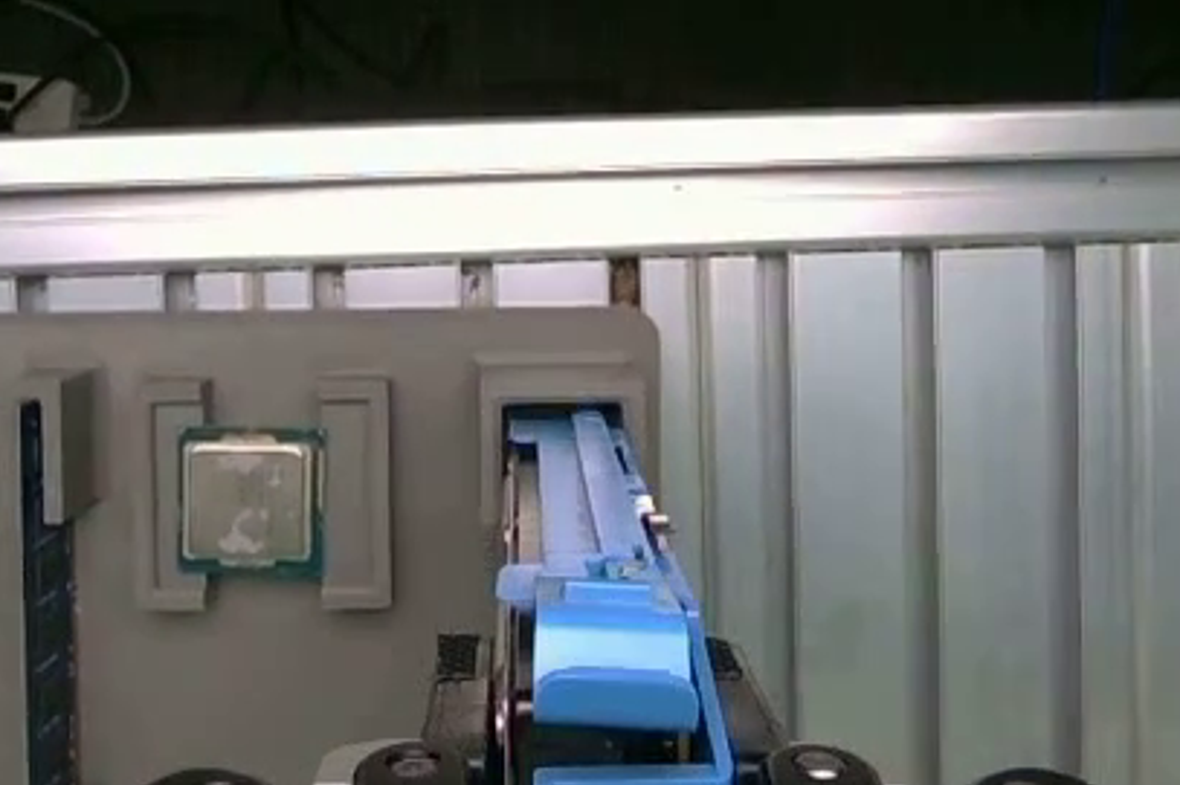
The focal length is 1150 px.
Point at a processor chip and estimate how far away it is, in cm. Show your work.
Position in the image: (250, 482)
Endpoints: (184, 499), (317, 499)
Apparent size = 317 - 184 = 133 px
Physical size ~ 3.4 cm
Distance = focal length * physical size / apparent size = 1150 * 3.4 / 133 = 29.4 cm
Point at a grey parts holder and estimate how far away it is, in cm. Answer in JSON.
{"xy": [198, 670], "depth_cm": 30.2}
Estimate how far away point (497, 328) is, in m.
0.303
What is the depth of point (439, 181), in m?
0.310
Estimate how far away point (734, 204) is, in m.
0.312
